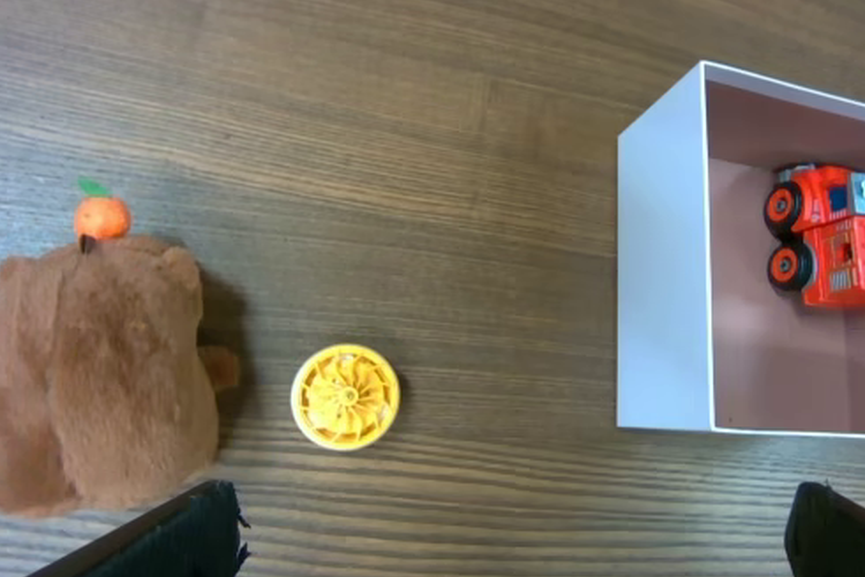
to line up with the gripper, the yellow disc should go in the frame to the right.
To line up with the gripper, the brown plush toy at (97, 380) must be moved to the right in this image.
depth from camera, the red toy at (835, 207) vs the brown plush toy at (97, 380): farther
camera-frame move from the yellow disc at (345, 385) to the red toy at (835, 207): 11.1 inches right, 3.9 inches up and 3.2 inches forward
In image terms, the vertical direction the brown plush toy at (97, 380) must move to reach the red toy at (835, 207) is up.
